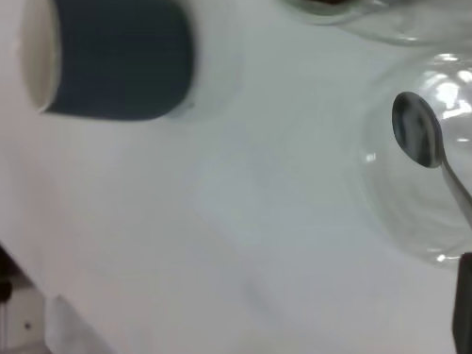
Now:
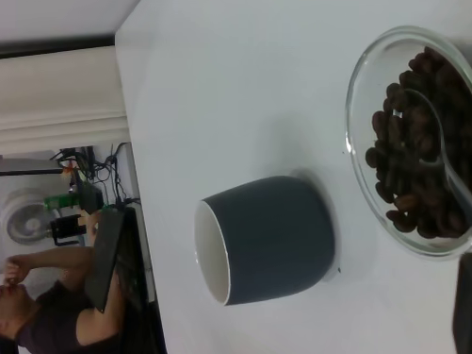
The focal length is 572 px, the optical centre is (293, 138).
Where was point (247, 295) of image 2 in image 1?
[74, 107]
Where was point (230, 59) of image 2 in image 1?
out of view
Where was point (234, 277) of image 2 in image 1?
[62, 77]
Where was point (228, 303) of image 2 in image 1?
[48, 110]
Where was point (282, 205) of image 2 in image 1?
[138, 12]
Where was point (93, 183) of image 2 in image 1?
out of view
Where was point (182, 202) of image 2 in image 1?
[14, 25]
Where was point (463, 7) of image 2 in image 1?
out of view
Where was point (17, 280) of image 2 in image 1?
out of view
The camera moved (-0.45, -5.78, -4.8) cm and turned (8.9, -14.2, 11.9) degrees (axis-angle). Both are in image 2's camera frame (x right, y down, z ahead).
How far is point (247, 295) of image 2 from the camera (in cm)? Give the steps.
In image 1: (74, 107)
Lens distortion: small
Corrected for the turn = (74, 107) rotated by (-8.9, 14.2, -11.9) degrees = (231, 224)
Parallax in y = 224 - 295 = -71 px
Pixels from centre = 224 - 138 = 86 px
Depth = (focal length * move down - pixels from centre * move ahead) / parallax = (572 * (-5.78) - 86 * (-4.8)) / (-71) = (-3306.16 - (-412.8)) / (-71) = -2893.36 / (-71) = 40.8 cm
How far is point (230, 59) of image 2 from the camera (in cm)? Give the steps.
In image 1: out of view, so can't triangulate
Depth by eye ≈ 56.4 cm
